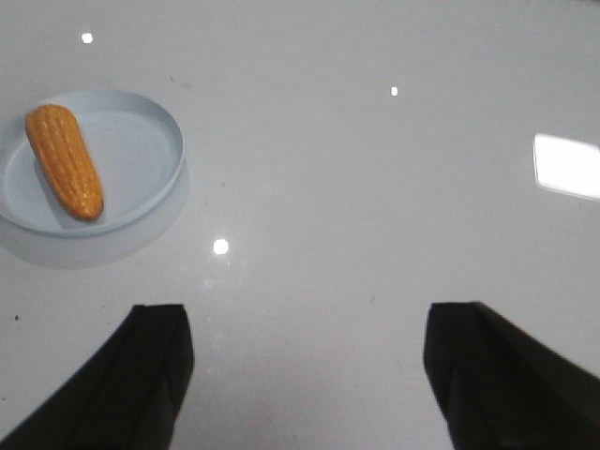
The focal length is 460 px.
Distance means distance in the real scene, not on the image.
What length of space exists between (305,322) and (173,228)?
0.490 ft

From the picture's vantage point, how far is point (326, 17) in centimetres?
65.4

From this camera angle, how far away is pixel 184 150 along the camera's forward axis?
0.460 m

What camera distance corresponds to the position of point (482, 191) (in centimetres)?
47.4

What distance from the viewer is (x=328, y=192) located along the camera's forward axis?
46.2cm

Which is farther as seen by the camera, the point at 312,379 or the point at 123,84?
the point at 123,84

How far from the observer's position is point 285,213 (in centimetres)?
44.2

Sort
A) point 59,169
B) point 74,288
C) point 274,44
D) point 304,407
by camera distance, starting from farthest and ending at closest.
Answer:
point 274,44, point 59,169, point 74,288, point 304,407

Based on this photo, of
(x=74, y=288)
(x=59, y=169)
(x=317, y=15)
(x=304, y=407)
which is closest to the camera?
(x=304, y=407)

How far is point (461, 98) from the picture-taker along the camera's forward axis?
0.566m

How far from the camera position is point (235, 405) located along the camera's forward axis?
335 mm

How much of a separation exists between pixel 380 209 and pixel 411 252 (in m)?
0.054

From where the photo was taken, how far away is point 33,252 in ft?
1.316

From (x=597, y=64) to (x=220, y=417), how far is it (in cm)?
65.1

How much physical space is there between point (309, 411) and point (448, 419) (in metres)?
0.264

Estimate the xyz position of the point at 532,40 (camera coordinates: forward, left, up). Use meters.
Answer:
(0.652, -0.329, 0.243)

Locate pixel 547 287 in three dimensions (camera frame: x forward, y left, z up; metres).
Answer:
(0.411, -0.221, -0.064)

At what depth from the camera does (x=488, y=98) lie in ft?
1.864

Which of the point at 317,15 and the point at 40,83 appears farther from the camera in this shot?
the point at 317,15

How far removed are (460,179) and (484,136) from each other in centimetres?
7.9

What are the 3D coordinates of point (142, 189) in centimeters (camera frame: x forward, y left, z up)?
(44.9, 15.0, 2.4)

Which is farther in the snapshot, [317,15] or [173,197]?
[317,15]

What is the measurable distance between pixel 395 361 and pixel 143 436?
31.2 centimetres
